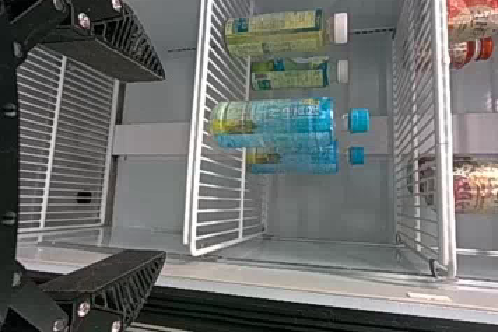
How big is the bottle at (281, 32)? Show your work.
Actual span ≈ 17.5 cm
Edges: (225, 38), (348, 27)
Span in pixels = √((348 - 225)² + (38 - 27)²) = 123 px
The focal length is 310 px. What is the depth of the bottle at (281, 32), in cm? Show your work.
Depth = focal length · actual span / span in pixels = 310 · 17.5 / 123 = 44.1 cm
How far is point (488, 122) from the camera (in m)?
0.611
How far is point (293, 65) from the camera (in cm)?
54.9
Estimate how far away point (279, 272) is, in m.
0.345
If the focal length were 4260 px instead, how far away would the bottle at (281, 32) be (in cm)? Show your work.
Depth = focal length · actual span / span in pixels = 4260 · 17.5 / 123 = 606.1 cm
